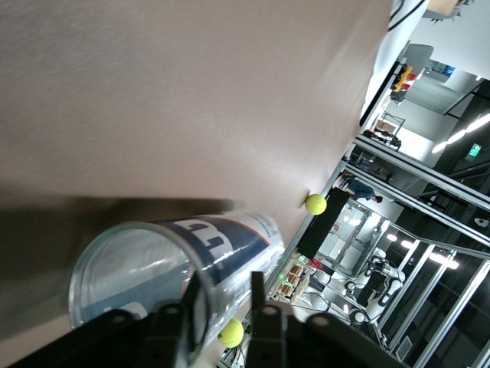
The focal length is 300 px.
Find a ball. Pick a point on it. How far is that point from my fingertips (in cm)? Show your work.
Where the fingertips would meet: at (228, 299), depth ≈ 16.4 cm
Ball: at (315, 203), depth ≈ 98.5 cm
Ahead = object depth − fingertip depth = 98.5 − 16.4 = 82.1 cm
Right of the fingertips ≈ 23.7 cm
Down from the fingertips ≈ -0.8 cm
Distance = √(ahead² + right² + down²) = √(82.1² + 23.7² + (-0.8)²) = 85.5 cm
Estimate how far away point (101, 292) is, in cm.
16.0
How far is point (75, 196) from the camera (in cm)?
12.4
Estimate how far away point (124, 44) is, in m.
0.106
